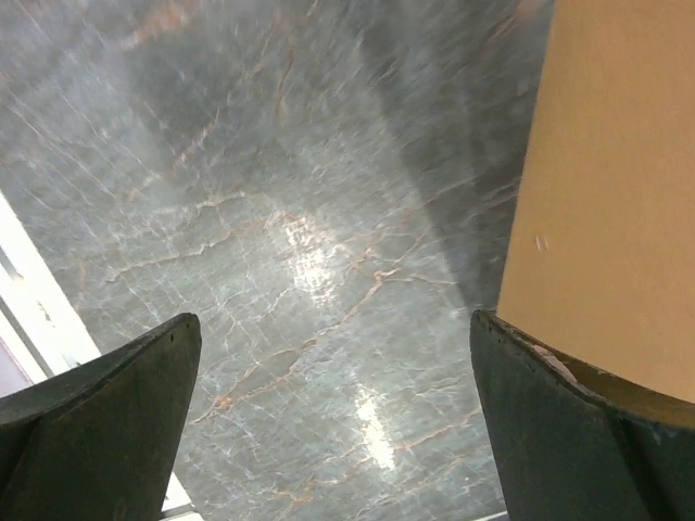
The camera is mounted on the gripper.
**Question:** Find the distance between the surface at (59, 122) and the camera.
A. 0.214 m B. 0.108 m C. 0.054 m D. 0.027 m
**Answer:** A.

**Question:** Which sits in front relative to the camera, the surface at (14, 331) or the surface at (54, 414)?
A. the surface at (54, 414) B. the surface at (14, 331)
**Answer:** A.

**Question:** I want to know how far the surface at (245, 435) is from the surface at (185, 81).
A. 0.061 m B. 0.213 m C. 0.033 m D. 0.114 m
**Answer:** B.

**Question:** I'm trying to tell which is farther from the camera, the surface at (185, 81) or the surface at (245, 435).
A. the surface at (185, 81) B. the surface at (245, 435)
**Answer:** B.

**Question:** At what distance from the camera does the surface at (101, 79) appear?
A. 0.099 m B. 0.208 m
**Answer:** B.

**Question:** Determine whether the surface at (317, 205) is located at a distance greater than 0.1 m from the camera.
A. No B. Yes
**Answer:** B.

